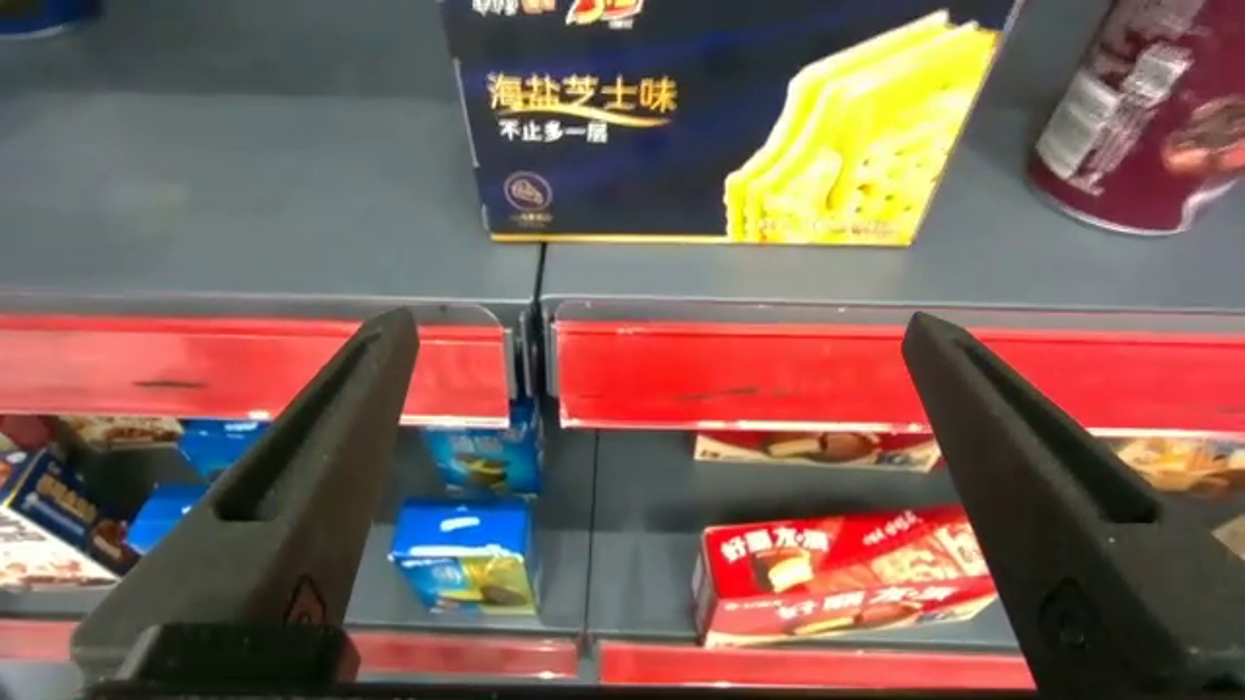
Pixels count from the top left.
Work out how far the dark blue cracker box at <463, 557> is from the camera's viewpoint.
approx. 46 cm
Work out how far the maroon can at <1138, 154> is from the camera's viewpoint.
approx. 22 cm
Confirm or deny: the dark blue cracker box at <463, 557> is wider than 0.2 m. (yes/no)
no
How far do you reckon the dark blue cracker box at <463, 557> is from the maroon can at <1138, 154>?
approx. 43 cm
